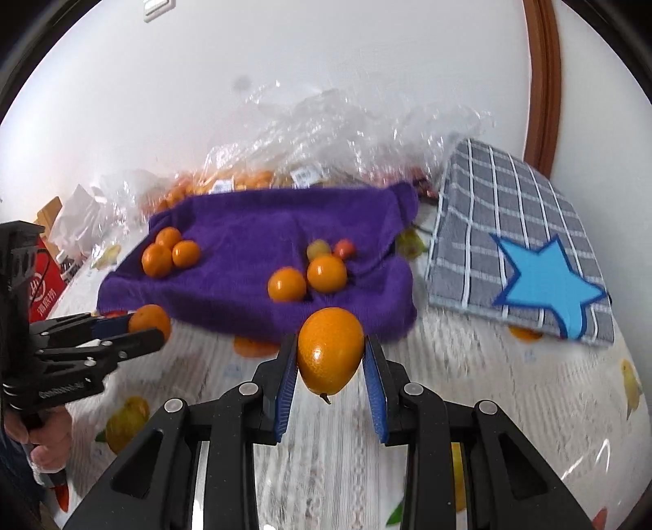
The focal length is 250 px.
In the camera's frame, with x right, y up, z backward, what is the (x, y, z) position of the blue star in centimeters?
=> (21.9, -0.3, -18.7)
